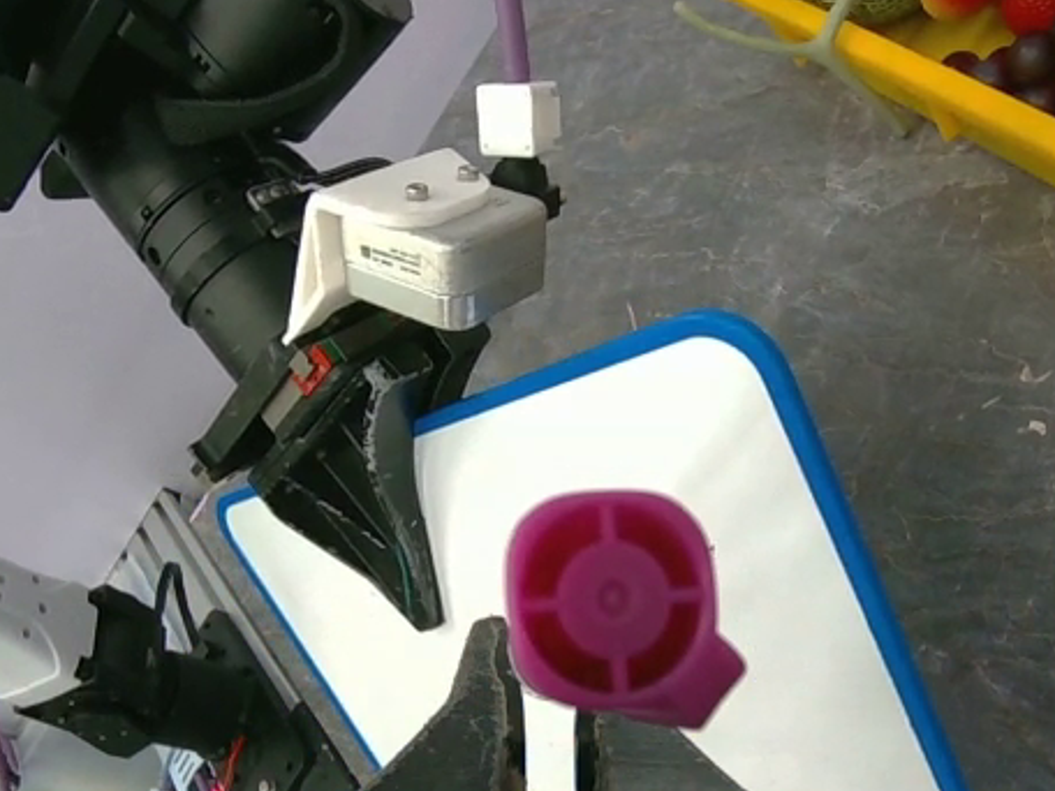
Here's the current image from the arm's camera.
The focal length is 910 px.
Input: How far is the blue strip at (x=706, y=322) from where the picture was taken in millimetres? Format: JSON
Output: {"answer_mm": 218}
Input: How wide should I open the fingers to get around the magenta end cap at (x=609, y=577) in millimetres? Format: JSON
Output: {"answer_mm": 18}
